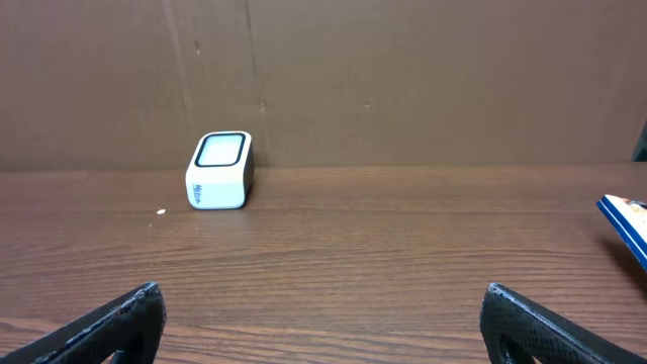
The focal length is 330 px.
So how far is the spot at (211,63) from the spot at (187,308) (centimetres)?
Just about 42.6 cm.
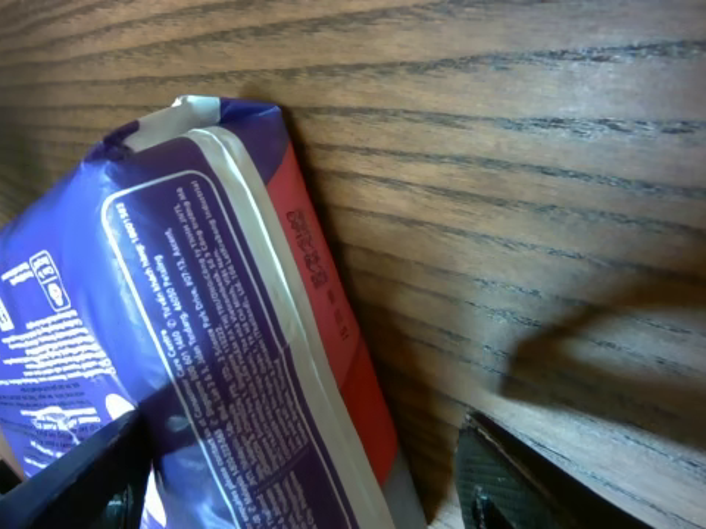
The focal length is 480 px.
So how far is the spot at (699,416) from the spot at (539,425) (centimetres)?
Just about 2.8 cm.
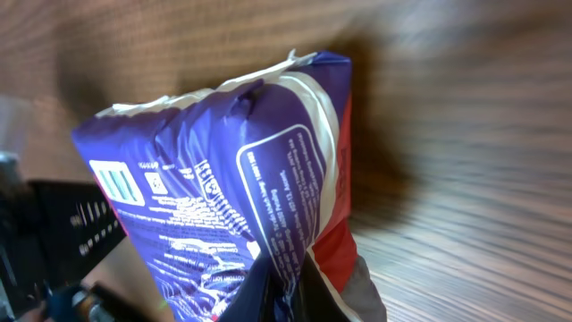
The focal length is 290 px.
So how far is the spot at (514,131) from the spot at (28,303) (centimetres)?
Just about 25.7 cm.
